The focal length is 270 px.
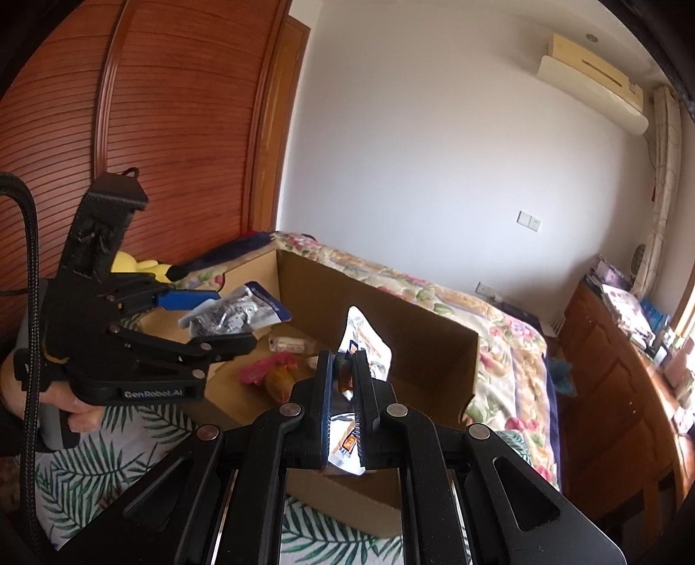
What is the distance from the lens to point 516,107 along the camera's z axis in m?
1.146

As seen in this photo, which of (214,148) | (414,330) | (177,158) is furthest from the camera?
(214,148)

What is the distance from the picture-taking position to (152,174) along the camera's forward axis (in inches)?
26.14

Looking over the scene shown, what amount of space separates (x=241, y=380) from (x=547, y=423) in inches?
35.19

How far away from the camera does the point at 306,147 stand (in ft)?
6.289

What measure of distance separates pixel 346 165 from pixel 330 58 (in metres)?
0.929

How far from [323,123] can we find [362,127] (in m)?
0.328

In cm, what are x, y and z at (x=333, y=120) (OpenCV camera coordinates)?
(-5.1, -125.6, 172.6)

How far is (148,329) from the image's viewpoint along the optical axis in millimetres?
211

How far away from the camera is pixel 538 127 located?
44.59 inches

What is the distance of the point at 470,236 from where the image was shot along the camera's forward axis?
1.677 meters

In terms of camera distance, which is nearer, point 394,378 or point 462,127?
point 394,378

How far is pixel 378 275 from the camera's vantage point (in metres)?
1.179

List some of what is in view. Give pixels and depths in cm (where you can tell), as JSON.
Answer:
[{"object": "bed", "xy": [512, 343], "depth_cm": 91.1}, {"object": "air conditioner", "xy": [590, 83]}, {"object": "louvred wooden wardrobe", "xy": [143, 113], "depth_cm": 51.5}]

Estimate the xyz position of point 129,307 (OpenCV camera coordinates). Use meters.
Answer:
(-0.153, 0.015, 0.150)

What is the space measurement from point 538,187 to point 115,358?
1987 millimetres

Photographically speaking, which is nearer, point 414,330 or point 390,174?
point 414,330

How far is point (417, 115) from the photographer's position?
147.6cm
